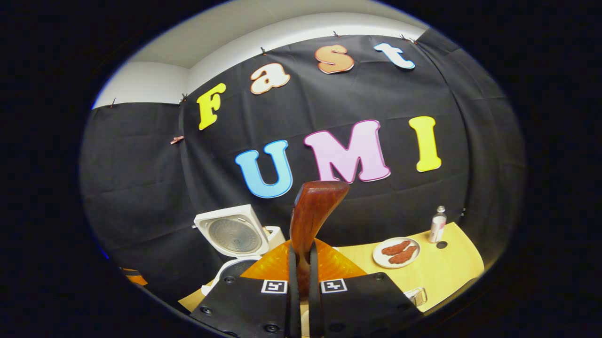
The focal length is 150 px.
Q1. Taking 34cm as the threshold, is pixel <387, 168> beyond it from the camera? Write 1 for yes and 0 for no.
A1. 1

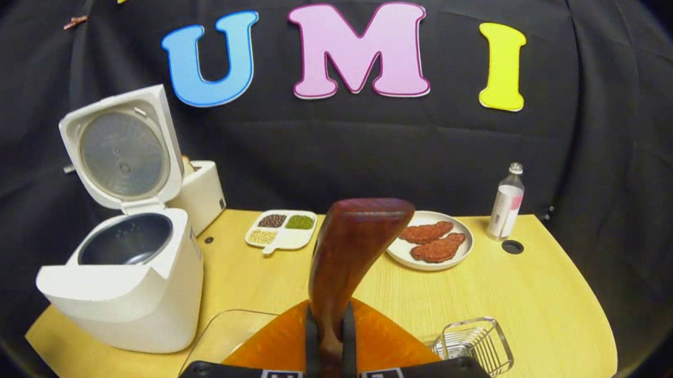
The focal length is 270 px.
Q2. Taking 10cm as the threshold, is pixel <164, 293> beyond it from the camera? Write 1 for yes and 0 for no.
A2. 1

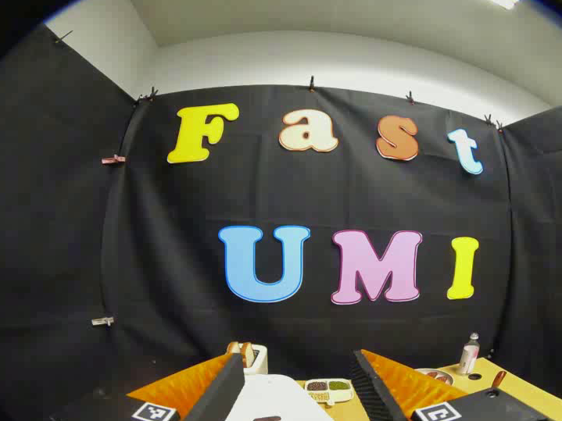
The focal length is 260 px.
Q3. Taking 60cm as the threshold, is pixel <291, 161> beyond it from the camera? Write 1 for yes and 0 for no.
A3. 1

